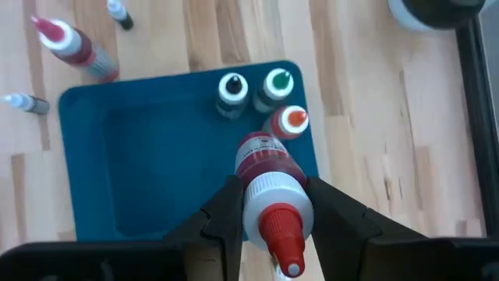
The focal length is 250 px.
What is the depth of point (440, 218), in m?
0.364
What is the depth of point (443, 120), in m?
0.372
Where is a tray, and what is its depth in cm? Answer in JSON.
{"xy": [151, 140], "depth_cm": 32.3}
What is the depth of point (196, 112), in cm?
33.1
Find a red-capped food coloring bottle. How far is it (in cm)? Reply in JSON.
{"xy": [70, 44], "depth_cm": 23.0}
